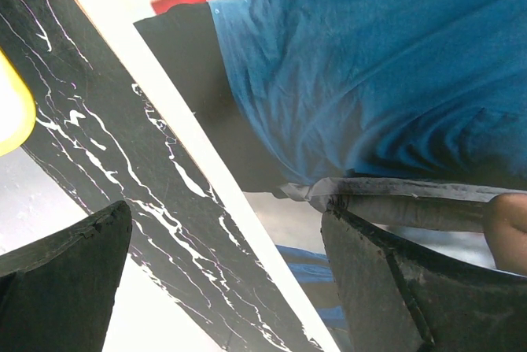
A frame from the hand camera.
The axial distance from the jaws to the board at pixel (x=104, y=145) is 60 millimetres.
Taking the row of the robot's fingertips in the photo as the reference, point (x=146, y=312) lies below it.
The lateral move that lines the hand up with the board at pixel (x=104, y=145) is 75 millimetres to the left.
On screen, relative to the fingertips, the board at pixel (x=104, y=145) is higher.
